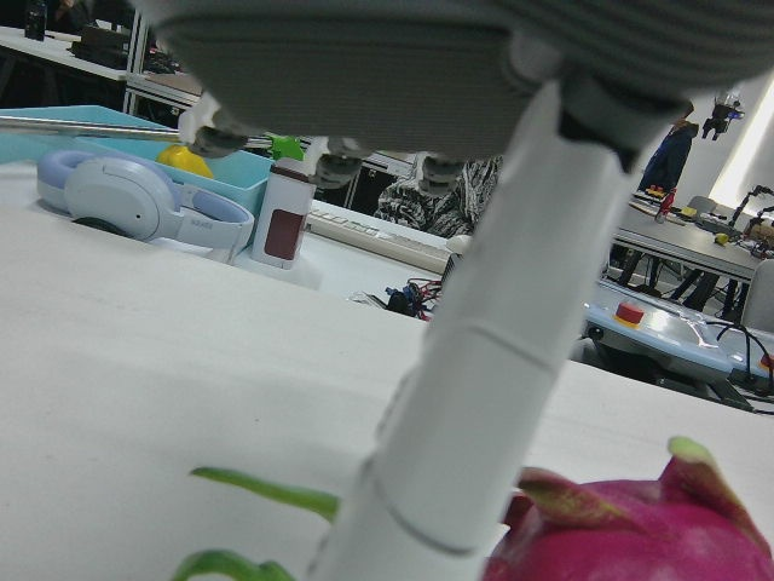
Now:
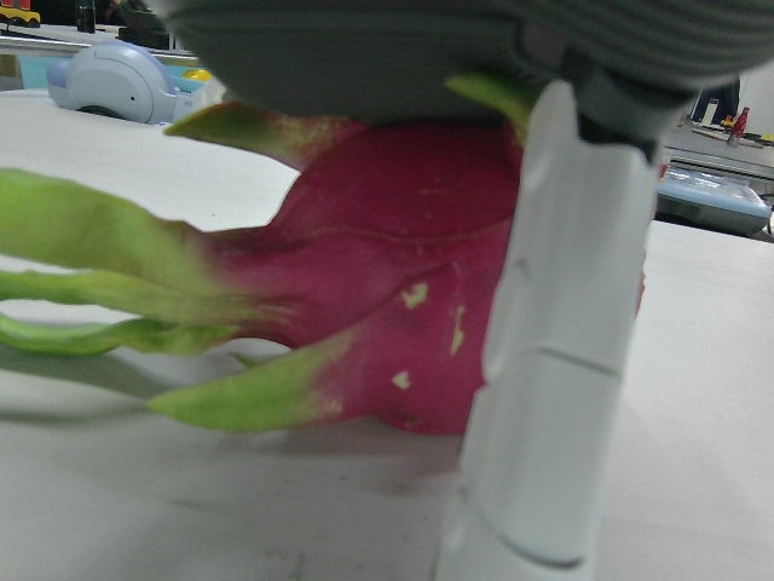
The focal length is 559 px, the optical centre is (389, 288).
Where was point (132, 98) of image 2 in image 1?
[138, 216]
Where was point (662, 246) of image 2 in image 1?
[656, 427]
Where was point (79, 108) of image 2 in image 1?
[76, 218]
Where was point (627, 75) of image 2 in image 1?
on the gripper
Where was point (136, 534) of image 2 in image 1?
out of view
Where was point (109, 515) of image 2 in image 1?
out of view
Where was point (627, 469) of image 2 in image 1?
out of view
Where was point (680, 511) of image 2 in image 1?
out of view
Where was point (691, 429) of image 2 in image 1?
out of view
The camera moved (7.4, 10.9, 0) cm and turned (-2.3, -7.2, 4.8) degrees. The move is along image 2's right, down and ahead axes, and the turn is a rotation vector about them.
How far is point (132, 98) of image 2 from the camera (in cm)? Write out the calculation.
Match in image 1: (138, 216)
Lens distortion: small
Without the rotation = (138, 216) rotated by (2.3, 7.2, -4.8) degrees = (211, 215)
Parallax in y = 215 - 98 = 117 px
Pixels from centre = 215 - 288 = -73 px
Depth = (focal length * move down - pixels from centre * move ahead) / parallax = (559 * 10.9 - (-73) * 0) / 117 = (6093.1 - 0) / 117 = 6093.1 / 117 = 52.1 cm
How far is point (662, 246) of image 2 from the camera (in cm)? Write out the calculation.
Match in image 1: (656, 427)
Lens distortion: small
Without the rotation = (656, 427) rotated by (2.3, 7.2, -4.8) degrees = (756, 385)
Parallax in y = 385 - 246 = 139 px
Pixels from centre = 385 - 288 = 97 px
Depth = (focal length * move down - pixels from centre * move ahead) / parallax = (559 * 10.9 - 97 * 0) / 139 = (6093.1 - 0) / 139 = 6093.1 / 139 = 43.8 cm
